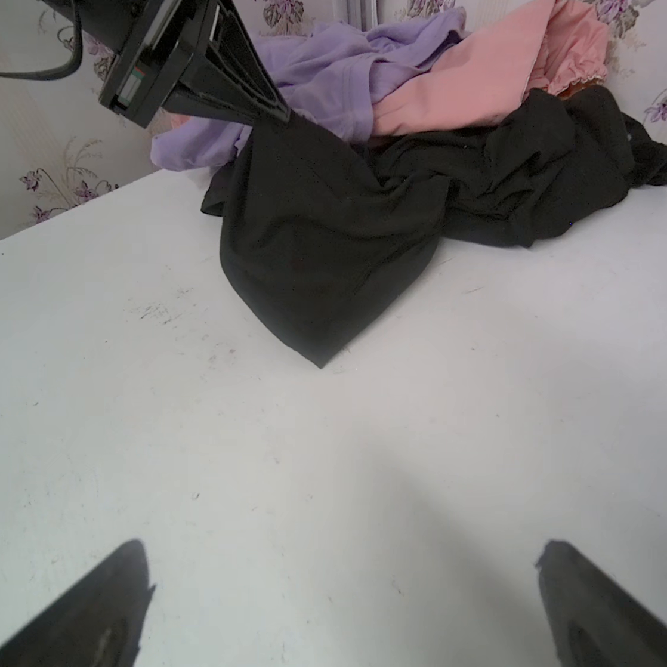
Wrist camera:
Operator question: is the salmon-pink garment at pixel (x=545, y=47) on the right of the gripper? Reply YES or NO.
YES
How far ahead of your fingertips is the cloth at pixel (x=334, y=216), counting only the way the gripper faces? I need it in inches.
9.8 inches
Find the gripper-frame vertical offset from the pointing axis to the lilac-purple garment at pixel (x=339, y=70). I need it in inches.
up by 4.9 inches
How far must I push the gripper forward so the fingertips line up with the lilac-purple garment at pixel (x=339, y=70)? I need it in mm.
392 millimeters
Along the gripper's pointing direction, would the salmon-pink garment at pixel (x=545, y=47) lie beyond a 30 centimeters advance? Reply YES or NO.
YES
